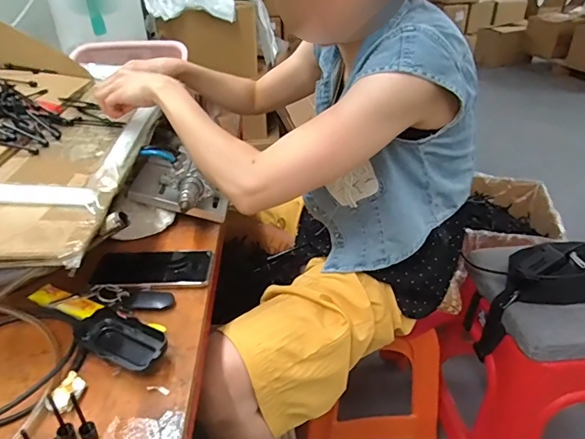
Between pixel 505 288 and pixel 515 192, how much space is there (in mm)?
633

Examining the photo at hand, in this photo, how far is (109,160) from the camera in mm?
613

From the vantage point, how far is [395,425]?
41.69 inches

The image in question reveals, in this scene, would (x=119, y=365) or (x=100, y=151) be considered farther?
(x=100, y=151)

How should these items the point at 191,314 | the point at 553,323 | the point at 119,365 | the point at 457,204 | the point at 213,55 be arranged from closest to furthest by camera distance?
the point at 119,365
the point at 191,314
the point at 457,204
the point at 553,323
the point at 213,55

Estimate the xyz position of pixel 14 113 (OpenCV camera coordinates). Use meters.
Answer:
(-0.439, -0.167, 0.676)

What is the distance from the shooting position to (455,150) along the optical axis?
2.218 ft

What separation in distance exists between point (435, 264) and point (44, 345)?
577 millimetres

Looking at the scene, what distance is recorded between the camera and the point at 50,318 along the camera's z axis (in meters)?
0.527

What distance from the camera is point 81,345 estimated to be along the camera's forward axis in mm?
488

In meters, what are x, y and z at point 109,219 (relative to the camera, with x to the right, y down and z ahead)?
(-0.220, 0.000, 0.521)

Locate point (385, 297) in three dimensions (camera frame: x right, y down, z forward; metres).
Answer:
(0.156, 0.131, 0.743)

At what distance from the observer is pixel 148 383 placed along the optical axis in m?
0.455

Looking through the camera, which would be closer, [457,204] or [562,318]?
[457,204]

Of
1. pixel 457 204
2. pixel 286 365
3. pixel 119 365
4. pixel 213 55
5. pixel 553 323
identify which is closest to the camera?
pixel 119 365

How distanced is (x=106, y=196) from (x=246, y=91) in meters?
0.468

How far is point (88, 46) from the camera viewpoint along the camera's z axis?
3.978 feet

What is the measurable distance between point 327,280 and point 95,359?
365 mm

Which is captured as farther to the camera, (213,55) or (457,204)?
(213,55)

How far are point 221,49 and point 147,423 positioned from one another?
1.806 meters

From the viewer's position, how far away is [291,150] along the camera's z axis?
554 millimetres

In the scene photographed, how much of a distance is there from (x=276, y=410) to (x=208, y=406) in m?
0.115

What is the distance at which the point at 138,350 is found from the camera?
0.485m
